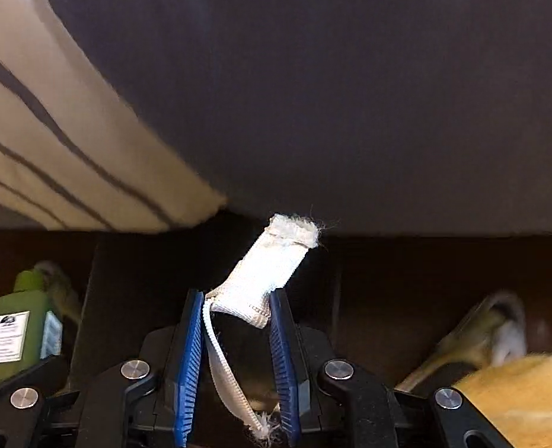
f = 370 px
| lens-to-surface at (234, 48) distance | 98 mm |
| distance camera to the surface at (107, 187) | 193 mm |
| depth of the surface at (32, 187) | 203 mm |
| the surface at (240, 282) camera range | 129 mm |
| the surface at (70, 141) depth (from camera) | 148 mm |
